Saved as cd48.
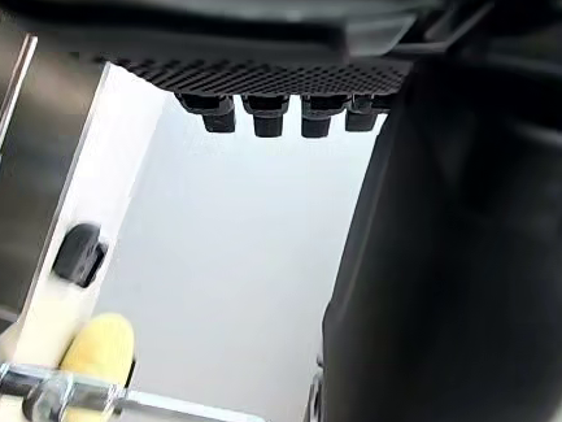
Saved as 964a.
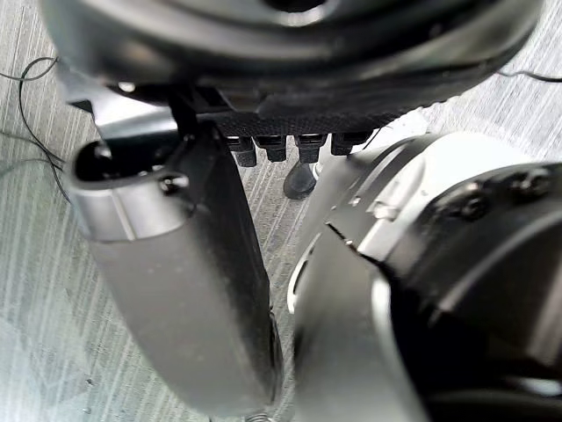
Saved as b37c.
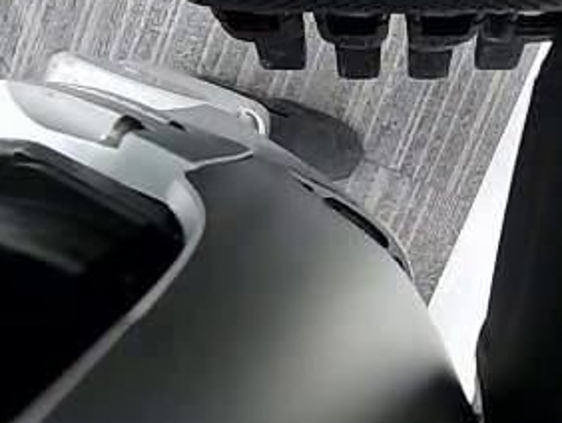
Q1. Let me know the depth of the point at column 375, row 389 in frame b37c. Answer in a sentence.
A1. In camera coordinates, the point at column 375, row 389 in frame b37c has a depth of 2.8 inches.

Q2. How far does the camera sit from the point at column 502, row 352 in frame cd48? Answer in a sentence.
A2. The point at column 502, row 352 in frame cd48 has a depth from the camera of 2.0 inches.

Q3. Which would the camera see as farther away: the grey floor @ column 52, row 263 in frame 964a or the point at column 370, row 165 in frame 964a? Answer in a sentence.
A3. Of the grey floor @ column 52, row 263 in frame 964a and the point at column 370, row 165 in frame 964a, the more remote from the camera is the grey floor @ column 52, row 263 in frame 964a.

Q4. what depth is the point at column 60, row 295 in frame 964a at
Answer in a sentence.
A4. The point at column 60, row 295 in frame 964a has a depth from the camera of 30.9 inches.

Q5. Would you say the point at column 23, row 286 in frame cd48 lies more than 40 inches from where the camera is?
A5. no

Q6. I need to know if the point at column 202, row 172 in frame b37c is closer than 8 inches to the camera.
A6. yes

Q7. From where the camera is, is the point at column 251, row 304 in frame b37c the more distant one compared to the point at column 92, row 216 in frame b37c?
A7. no

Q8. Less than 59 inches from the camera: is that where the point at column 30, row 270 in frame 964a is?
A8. yes

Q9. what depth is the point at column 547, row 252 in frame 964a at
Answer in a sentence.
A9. Looking through the camera, the point at column 547, row 252 in frame 964a is about 2.5 inches away.

